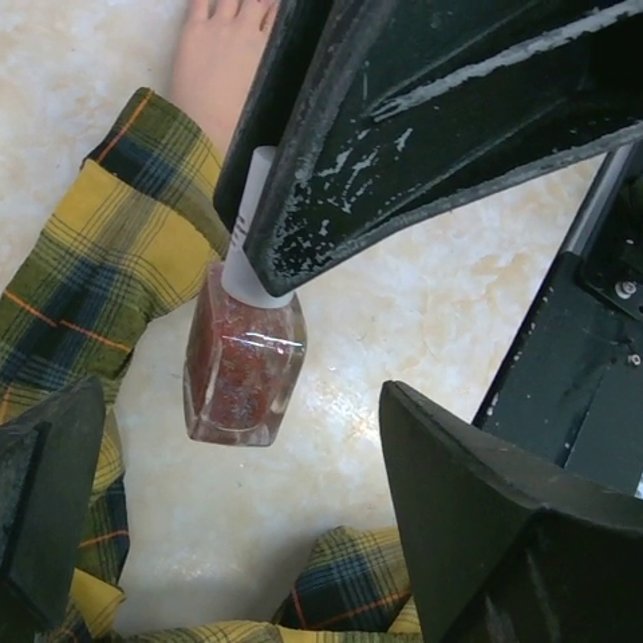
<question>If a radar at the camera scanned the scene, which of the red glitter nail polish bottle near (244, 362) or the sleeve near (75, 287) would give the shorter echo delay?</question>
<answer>the red glitter nail polish bottle</answer>
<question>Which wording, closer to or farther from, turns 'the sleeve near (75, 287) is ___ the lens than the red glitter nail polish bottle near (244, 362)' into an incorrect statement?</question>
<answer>closer to</answer>
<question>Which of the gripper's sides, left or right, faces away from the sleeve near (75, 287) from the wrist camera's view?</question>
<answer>right</answer>
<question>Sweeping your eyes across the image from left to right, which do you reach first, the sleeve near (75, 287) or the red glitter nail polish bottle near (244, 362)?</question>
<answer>the sleeve</answer>
